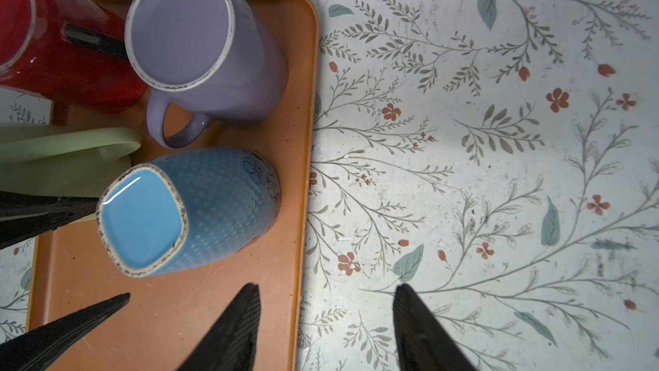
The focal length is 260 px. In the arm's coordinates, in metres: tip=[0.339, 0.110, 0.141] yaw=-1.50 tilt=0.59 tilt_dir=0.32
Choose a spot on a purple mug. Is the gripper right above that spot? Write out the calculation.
Purple mug: at (205, 54)
Where the gripper would land: (349, 228)
Gap right in the image ≈ -0.078 m
Gap up in the image ≈ 0.109 m
Image right, in the arm's axes = (cos(yaw), sin(yaw)) = (cos(-1.50), sin(-1.50)) = (0.071, -0.997)
Image up, in the arm's axes = (-sin(yaw), cos(yaw)) = (0.997, 0.071)
Move = gap right * image right + gap up * image up = -0.078 * (0.071, -0.997) + 0.109 * (0.997, 0.071) = (0.103, 0.086) m
Target = tip + move = (0.339, 0.110) + (0.103, 0.086) = (0.442, 0.196) m
Length of the move = sqrt(0.103^2 + 0.086^2) = 0.134 m
Lined up (within 0.02 m)? 0.134 >= 0.02, so no
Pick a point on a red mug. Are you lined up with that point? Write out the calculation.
Red mug: at (33, 22)
Where the gripper would land: (349, 228)
Gap right in the image ≈ -0.205 m
Gap up in the image ≈ 0.138 m
Image right, in the arm's axes = (cos(yaw), sin(yaw)) = (cos(-1.50), sin(-1.50)) = (0.071, -0.997)
Image up, in the arm's axes = (-sin(yaw), cos(yaw)) = (0.997, 0.071)
Move = gap right * image right + gap up * image up = -0.205 * (0.071, -0.997) + 0.138 * (0.997, 0.071) = (0.123, 0.214) m
Target = tip + move = (0.339, 0.110) + (0.123, 0.214) = (0.462, 0.324) m
Length of the move = sqrt(0.123^2 + 0.214^2) = 0.247 m
Lined up (within 0.02 m)? 0.247 >= 0.02, so no
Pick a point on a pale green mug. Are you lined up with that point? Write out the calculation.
Pale green mug: at (25, 159)
Where the gripper would land: (349, 228)
Gap right in the image ≈ -0.211 m
Gap up in the image ≈ 0.052 m
Image right, in the arm's axes = (cos(yaw), sin(yaw)) = (cos(-1.50), sin(-1.50)) = (0.071, -0.997)
Image up, in the arm's axes = (-sin(yaw), cos(yaw)) = (0.997, 0.071)
Move = gap right * image right + gap up * image up = -0.211 * (0.071, -0.997) + 0.052 * (0.997, 0.071) = (0.037, 0.214) m
Target = tip + move = (0.339, 0.110) + (0.037, 0.214) = (0.376, 0.324) m
Length of the move = sqrt(0.037^2 + 0.214^2) = 0.217 m
Lined up (within 0.02 m)? 0.217 >= 0.02, so no
